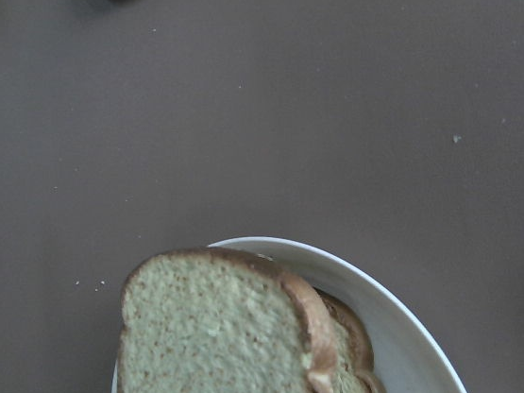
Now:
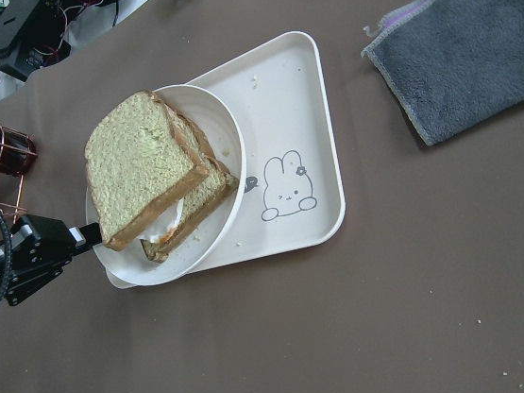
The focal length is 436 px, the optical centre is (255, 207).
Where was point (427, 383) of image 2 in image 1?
out of view
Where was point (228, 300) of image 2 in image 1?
out of view
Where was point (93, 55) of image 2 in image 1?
out of view
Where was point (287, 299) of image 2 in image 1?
out of view
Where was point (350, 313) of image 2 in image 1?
out of view
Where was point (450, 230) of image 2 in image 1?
out of view
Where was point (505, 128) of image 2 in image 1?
out of view
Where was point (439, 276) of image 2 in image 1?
out of view
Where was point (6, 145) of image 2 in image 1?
out of view
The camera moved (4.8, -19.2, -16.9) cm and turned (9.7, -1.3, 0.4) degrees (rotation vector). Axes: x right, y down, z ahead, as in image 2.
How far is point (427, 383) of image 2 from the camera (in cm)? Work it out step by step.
In image 1: out of view, so can't triangulate
Estimated depth ≈ 32.3 cm
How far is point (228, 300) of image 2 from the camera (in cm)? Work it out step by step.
In image 1: out of view, so can't triangulate
Estimated depth ≈ 43.5 cm
